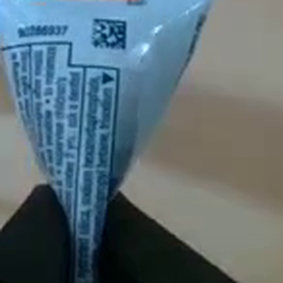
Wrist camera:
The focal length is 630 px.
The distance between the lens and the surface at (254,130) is 9.8 inches.
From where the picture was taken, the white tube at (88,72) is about 3.5 inches away.
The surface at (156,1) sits 3.6 inches from the camera.
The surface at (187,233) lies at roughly 10.4 inches from the camera.
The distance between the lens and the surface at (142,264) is 3.1 inches.
